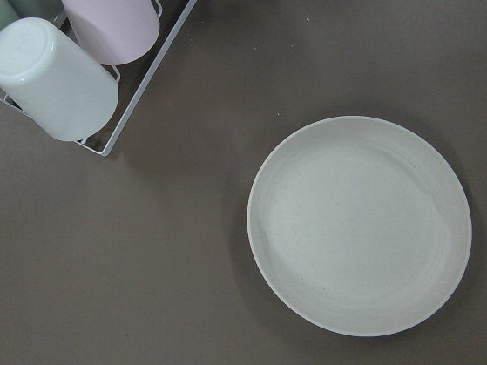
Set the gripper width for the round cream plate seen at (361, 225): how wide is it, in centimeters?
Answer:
That'd be about 20.1 centimeters.
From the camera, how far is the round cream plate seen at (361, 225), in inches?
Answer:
15.4 inches, roughly.
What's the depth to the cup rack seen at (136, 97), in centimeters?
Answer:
Somewhere near 43.4 centimeters.
